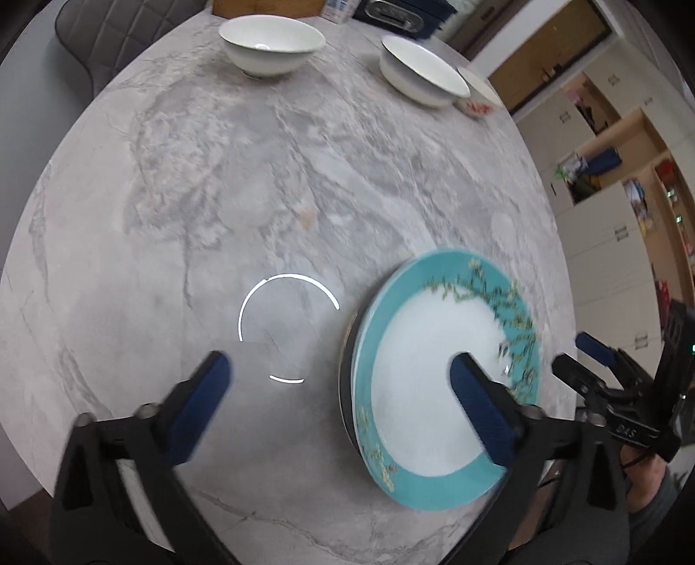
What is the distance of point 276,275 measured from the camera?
0.608 feet

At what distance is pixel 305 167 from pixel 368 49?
1.153 ft

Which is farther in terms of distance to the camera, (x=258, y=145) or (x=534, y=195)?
(x=534, y=195)

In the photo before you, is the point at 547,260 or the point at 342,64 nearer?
the point at 342,64

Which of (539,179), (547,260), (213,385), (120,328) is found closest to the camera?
(213,385)

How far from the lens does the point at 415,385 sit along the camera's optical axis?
7.40 inches

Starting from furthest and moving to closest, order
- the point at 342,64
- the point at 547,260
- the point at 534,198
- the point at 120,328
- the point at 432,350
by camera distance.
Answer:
the point at 534,198, the point at 547,260, the point at 342,64, the point at 432,350, the point at 120,328

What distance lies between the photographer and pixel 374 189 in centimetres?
24.1

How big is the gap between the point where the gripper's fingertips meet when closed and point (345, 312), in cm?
6.7

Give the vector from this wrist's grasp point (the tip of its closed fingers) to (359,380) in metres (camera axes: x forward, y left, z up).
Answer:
(0.010, -0.011, -0.021)

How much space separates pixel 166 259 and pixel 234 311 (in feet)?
0.205

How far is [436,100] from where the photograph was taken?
29.9 centimetres

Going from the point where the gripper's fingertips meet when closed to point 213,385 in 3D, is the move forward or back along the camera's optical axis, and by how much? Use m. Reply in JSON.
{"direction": "back", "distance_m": 0.040}

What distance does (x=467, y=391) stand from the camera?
0.295ft

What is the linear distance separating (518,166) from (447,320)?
41.9 centimetres

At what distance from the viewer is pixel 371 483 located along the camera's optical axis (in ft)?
0.534

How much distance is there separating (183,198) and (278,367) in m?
0.143

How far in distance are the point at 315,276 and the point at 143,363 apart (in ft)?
0.452

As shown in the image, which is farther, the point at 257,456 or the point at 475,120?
the point at 475,120

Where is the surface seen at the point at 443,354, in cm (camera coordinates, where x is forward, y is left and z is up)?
(20.4, -8.7, -6.2)

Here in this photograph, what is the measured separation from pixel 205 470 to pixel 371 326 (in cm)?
14.9

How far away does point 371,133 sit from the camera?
0.872 feet

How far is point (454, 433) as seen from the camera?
187 mm

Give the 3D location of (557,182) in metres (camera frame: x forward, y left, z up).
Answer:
(1.845, -2.134, 0.940)

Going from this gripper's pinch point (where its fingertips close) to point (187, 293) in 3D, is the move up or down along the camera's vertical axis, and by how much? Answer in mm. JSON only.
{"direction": "up", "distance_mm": 25}

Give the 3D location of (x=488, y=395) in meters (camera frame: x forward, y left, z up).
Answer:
(0.075, -0.051, -0.040)

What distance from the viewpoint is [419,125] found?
0.308 meters
